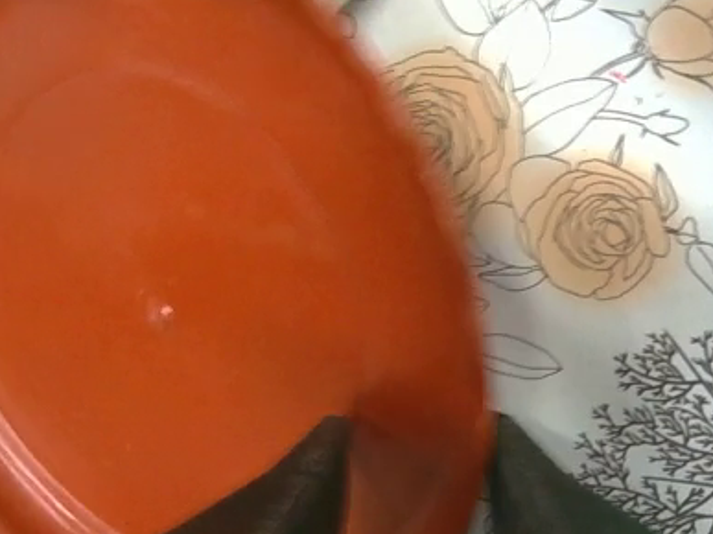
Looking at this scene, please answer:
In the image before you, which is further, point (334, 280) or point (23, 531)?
point (23, 531)

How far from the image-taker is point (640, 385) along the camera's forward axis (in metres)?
0.133

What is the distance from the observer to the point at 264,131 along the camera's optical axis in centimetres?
14.4

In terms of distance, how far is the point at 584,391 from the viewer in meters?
0.138

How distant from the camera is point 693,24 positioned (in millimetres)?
129

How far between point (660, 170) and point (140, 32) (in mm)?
104

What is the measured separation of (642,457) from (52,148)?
14.2 cm

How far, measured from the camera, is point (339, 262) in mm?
142

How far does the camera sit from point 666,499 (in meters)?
0.129

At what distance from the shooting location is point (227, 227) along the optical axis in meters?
0.156

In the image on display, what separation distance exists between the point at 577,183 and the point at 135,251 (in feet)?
0.320

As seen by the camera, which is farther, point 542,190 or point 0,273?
point 0,273

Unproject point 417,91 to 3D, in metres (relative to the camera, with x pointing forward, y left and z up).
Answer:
(0.159, -0.013, 0.037)

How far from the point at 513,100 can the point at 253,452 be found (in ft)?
0.315

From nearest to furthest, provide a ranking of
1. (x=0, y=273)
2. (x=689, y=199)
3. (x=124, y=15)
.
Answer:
(x=689, y=199) → (x=124, y=15) → (x=0, y=273)

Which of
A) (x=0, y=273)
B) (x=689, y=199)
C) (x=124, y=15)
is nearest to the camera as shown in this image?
(x=689, y=199)

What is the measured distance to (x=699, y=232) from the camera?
0.419 ft

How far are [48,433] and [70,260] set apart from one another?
5.0cm

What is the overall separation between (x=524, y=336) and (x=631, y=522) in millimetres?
62

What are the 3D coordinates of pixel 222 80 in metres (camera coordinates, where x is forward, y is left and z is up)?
(0.146, 0.025, 0.035)

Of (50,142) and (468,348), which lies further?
(50,142)

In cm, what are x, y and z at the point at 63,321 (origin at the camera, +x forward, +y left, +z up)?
(18.5, 7.2, -1.4)

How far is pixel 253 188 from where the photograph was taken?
0.489ft
